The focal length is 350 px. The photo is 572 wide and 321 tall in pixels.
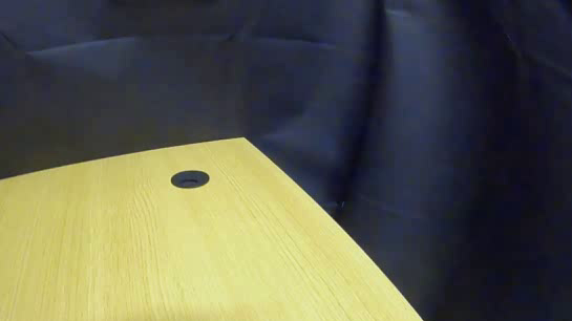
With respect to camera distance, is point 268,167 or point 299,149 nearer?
point 268,167

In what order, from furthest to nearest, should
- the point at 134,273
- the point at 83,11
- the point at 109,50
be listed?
the point at 109,50
the point at 83,11
the point at 134,273

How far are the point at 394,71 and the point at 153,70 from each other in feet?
1.226

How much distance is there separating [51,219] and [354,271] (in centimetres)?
35.3

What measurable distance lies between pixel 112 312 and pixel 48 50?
0.406 metres

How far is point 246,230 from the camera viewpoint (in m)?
0.348

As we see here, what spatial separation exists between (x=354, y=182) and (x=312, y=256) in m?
0.309

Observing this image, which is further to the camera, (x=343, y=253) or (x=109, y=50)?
(x=109, y=50)

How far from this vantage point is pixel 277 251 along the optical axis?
0.320 m

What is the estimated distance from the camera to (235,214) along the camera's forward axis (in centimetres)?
37.4

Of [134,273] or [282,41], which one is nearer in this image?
[134,273]

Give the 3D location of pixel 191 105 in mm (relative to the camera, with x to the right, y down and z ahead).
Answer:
(-144, -103, 527)

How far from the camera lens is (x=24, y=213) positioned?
13.40 inches

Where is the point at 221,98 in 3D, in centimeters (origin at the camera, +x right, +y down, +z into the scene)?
(-9.7, -11.6, 54.2)

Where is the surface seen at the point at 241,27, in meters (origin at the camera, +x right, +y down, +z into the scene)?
(-0.047, -0.233, 0.491)

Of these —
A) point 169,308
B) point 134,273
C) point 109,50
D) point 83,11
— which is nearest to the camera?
point 169,308

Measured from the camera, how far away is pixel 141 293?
24.6 centimetres

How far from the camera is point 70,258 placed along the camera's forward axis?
0.898ft

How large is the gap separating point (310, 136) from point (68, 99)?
0.404 meters

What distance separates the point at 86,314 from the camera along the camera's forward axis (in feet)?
0.690

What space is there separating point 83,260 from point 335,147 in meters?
0.468

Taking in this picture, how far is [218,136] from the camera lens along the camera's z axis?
58.1 cm

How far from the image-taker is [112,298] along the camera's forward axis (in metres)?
0.233
